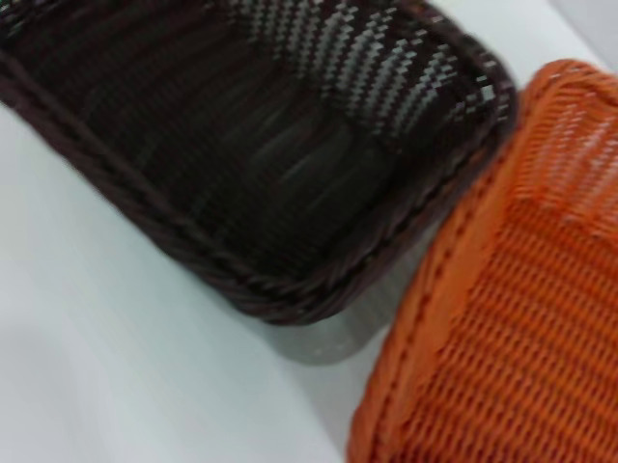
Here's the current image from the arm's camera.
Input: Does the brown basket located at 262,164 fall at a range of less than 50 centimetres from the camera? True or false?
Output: true
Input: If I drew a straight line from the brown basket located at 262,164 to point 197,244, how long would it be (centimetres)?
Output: Approximately 12.6 centimetres.
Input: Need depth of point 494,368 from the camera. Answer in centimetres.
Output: It's about 32.4 centimetres away.
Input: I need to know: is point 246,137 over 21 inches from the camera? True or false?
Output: false
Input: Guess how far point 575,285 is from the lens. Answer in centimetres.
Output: About 36.3 centimetres.
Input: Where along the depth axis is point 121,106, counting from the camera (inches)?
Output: Around 13.9 inches.
